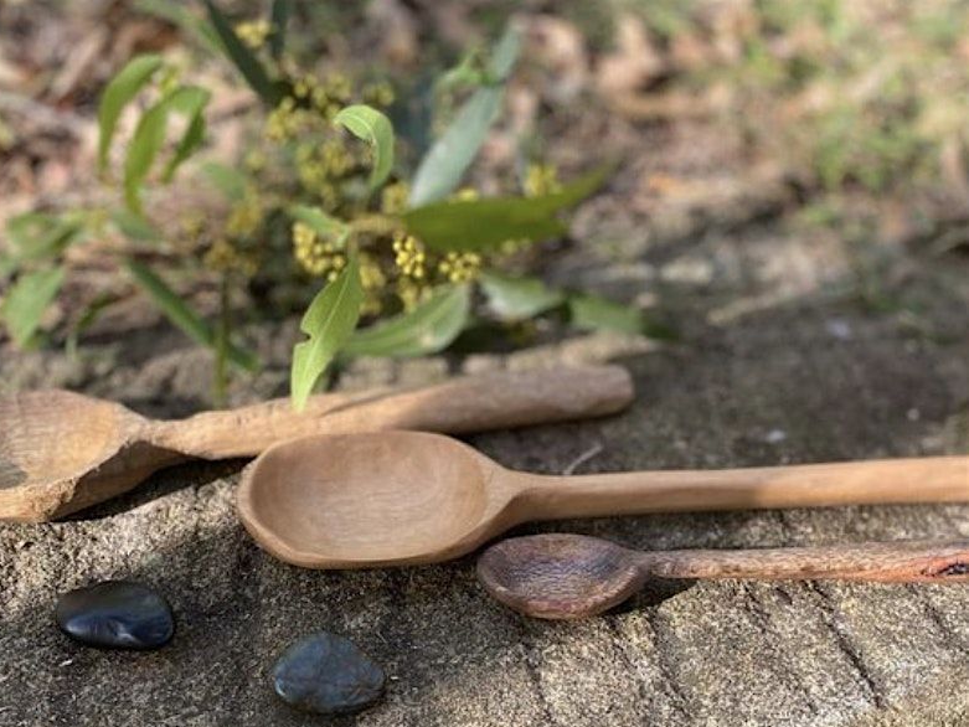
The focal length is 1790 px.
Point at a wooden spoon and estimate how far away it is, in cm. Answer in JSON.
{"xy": [133, 446], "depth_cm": 56.3}
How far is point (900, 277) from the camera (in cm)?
74.1
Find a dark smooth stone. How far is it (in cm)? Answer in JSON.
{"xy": [326, 675], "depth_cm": 51.0}
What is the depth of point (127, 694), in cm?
51.1
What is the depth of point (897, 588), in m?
0.557
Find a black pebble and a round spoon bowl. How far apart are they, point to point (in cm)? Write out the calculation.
Black pebble: pixel (116, 615), depth ~ 52.2 cm
Round spoon bowl: pixel (366, 498), depth ~ 57.2 cm
Offset across the image ~ 8.0 cm
Depth offset = 57.2 - 52.2 = 5.0 cm
Total distance = sqrt(offset across the image**2 + depth offset**2) = sqrt(8.0**2 + 5.0**2) = 9.4 cm
